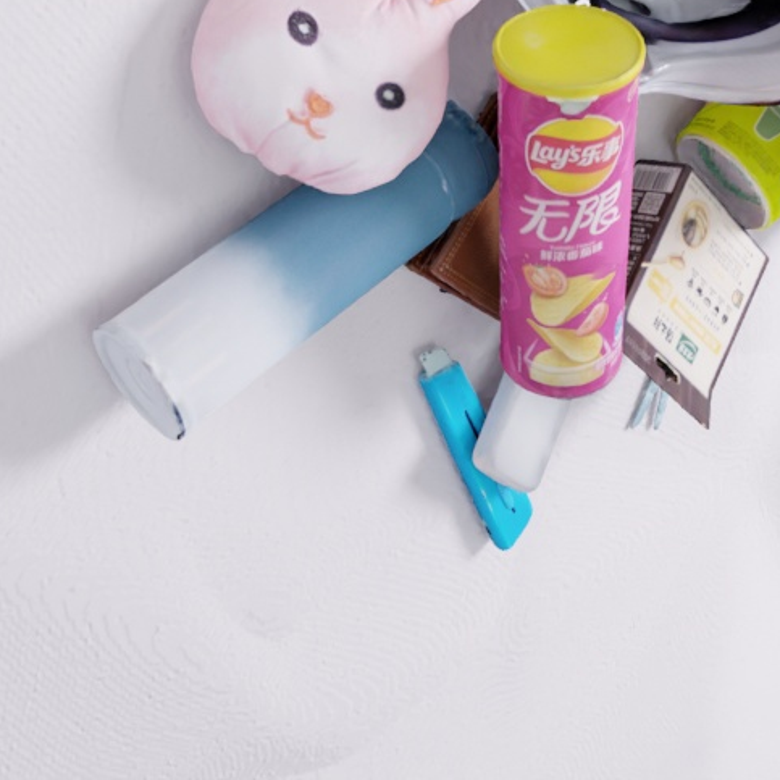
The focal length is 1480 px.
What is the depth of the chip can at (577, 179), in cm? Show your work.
Edge pixels: (567, 5), (567, 400)
True size parallel to the image plane ~ 20.2 cm
Size in the image = 400 - 5 = 395 px
Depth = focal length * true size / size in the image = 1480 * 20.2 / 395 = 75.7 cm
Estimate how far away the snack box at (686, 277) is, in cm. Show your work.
Edge pixels: (700, 179), (686, 412)
True size parallel to the image plane ~ 14.2 cm
Size in the image = sqrt((700 - 686)**2 + (412 - 179)**2) = 233 px
Depth = focal length * true size / size in the image = 1480 * 14.2 / 233 = 90.2 cm
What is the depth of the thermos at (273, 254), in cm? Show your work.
Edge pixels: (122, 395), (475, 118)
True size parallel to the image plane ~ 21.8 cm
Size in the image = sqrt((475 - 122)**2 + (395 - 118)**2) = 449 px
Depth = focal length * true size / size in the image = 1480 * 21.8 / 449 = 71.9 cm
